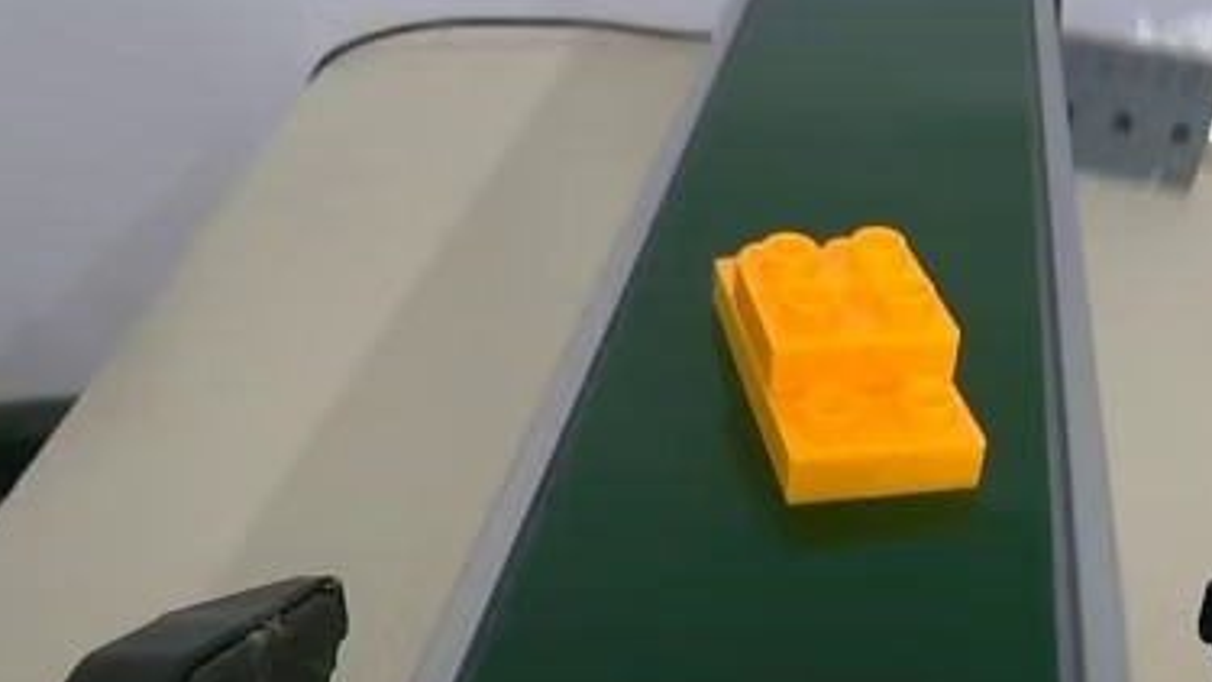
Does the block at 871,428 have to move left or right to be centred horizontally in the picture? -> left
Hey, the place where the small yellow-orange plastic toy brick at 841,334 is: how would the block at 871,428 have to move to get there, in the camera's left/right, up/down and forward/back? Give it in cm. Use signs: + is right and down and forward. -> (-0.3, -1.5, 0.6)
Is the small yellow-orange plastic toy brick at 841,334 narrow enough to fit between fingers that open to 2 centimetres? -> No
